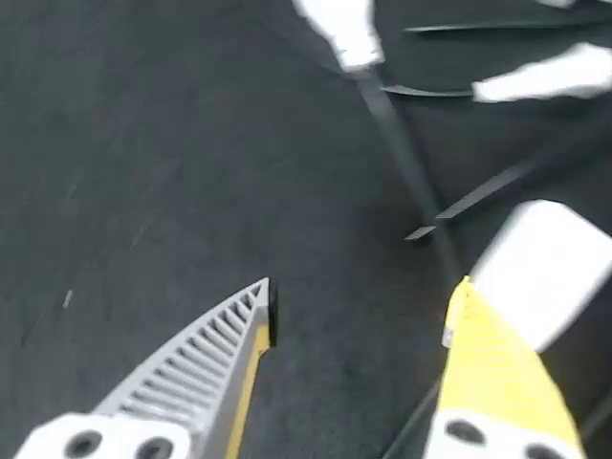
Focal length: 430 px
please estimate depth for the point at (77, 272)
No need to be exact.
197 millimetres
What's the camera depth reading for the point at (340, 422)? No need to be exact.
176 millimetres
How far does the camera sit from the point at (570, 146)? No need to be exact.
171 millimetres
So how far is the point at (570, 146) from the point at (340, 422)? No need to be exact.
142 millimetres
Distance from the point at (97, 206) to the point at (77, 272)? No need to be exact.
31 millimetres
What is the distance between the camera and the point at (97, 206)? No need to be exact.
198 millimetres
